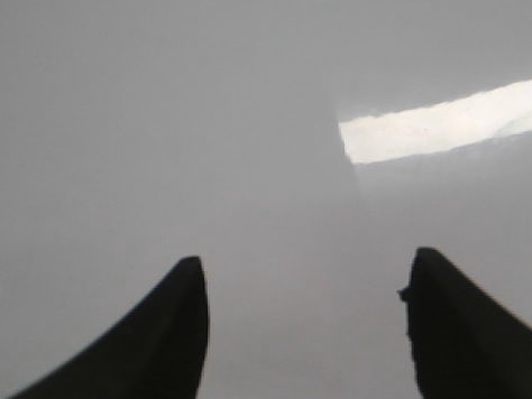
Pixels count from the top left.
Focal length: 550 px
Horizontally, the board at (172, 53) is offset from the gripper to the left.
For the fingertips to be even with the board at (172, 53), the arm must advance 25.4 cm.
